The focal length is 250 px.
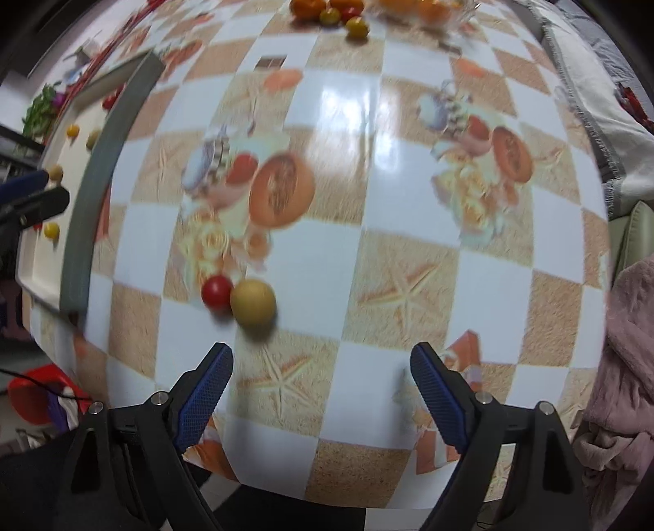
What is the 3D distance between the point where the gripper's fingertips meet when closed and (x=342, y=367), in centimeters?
1.9

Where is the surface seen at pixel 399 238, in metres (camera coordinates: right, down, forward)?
(0.045, -0.023, 0.138)

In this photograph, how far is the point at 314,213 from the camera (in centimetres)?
14.3

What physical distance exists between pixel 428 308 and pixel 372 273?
39 millimetres

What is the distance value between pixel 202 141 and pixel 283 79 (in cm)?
8.0

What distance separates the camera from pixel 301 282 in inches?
5.59

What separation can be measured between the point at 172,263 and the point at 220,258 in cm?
3.9

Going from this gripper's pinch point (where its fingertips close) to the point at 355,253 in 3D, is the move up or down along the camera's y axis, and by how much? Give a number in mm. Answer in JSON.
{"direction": "up", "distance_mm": 51}

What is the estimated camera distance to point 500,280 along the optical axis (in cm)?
12.9

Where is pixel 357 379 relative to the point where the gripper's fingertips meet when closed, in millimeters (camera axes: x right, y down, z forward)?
(20, 21, 6)

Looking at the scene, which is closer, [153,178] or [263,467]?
[263,467]

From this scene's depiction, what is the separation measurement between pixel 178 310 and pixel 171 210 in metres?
0.071

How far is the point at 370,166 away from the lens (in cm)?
14.1

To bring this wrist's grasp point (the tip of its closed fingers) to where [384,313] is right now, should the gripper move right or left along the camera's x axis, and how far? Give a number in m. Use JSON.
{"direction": "right", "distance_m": 0.034}

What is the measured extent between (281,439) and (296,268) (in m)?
0.109

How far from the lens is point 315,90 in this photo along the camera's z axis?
0.148m

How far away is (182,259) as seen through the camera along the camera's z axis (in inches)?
5.91

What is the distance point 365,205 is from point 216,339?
0.398 ft

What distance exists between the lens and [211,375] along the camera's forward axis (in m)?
0.085

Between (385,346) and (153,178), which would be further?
(153,178)

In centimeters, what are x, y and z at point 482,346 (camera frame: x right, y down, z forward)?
(10.0, 4.2, 12.8)

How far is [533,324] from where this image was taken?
0.405 ft

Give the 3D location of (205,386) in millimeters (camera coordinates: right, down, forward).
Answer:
(-42, 39, 79)

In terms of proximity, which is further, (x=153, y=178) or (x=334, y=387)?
(x=153, y=178)

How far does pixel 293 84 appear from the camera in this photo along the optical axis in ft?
0.491
